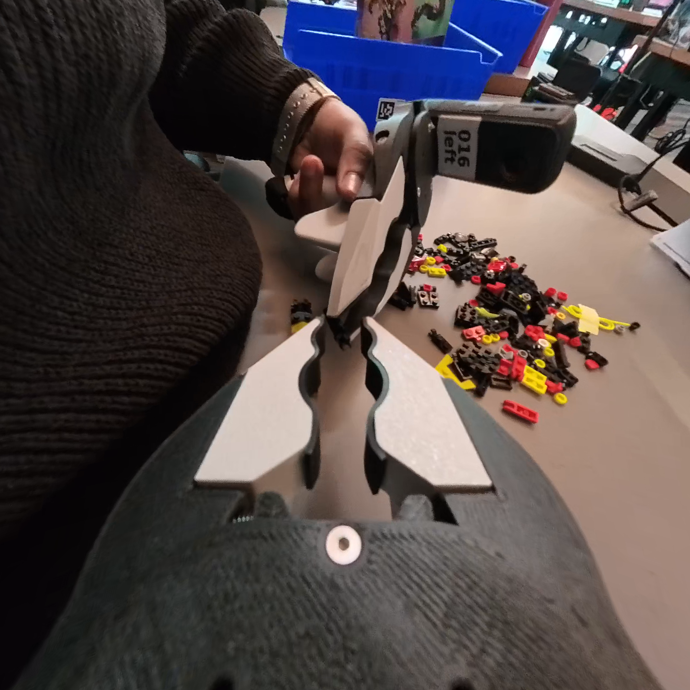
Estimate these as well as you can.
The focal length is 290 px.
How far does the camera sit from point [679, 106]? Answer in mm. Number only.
1910
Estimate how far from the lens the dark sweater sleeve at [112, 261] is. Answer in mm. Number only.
130
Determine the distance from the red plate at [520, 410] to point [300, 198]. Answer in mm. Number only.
216
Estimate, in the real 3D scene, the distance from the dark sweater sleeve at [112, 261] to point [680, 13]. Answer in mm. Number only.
2640
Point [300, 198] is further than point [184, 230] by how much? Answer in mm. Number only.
39
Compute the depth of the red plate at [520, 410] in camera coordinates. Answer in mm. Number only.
201
